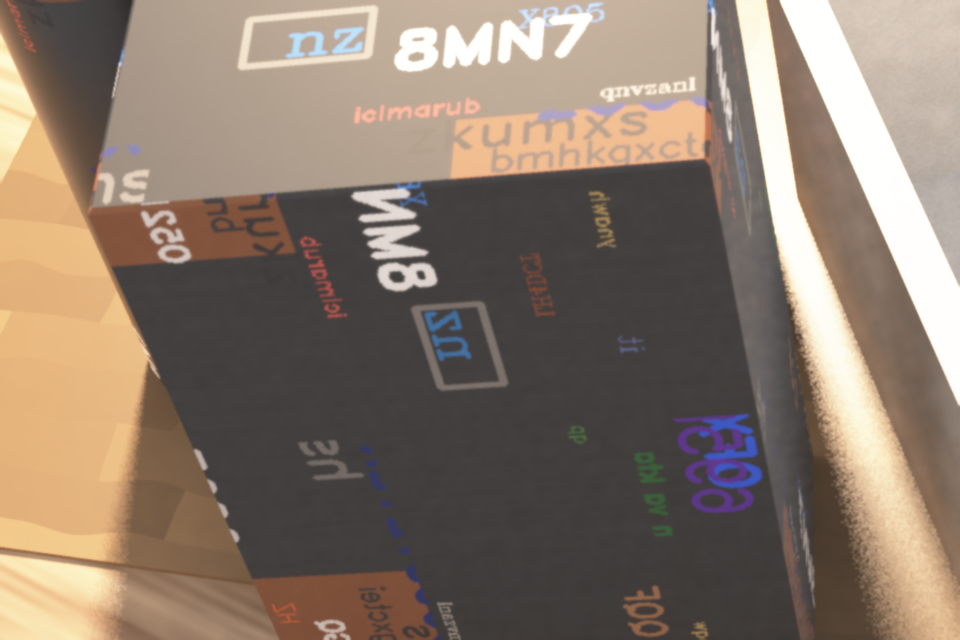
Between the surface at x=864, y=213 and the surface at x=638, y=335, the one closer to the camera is the surface at x=638, y=335.
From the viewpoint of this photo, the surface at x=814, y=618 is 53.9 cm away.
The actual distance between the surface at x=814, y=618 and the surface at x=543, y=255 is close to 14.3 cm.
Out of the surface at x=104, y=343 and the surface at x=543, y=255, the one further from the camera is the surface at x=104, y=343.
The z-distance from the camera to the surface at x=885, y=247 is 50.3 cm.
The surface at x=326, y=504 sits 48.2 cm from the camera.
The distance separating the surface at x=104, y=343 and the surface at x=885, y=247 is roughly 19.8 cm.
